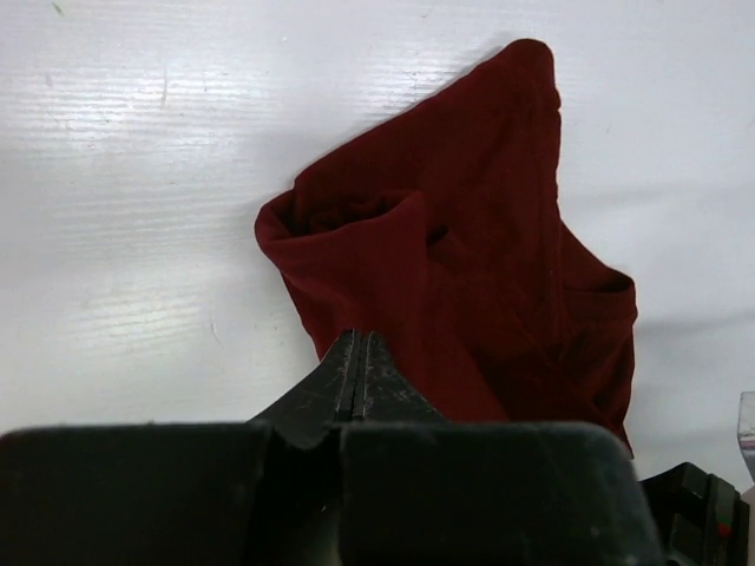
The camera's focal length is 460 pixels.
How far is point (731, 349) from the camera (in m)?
0.32
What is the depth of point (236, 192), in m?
0.23
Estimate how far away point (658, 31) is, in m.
0.24
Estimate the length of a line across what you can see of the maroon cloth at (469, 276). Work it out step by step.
Physical size ≈ 15.9 cm
Opposite edges: (311, 333), (575, 239)
Size in pixels = √((575 - 311)² + (333 - 239)²) = 280 px
